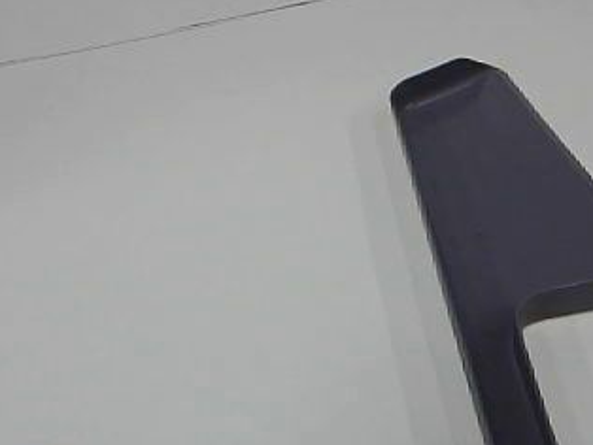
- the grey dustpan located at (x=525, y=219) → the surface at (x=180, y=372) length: 0.193 m
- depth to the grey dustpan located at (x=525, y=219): 0.479 m
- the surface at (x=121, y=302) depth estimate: 0.489 m
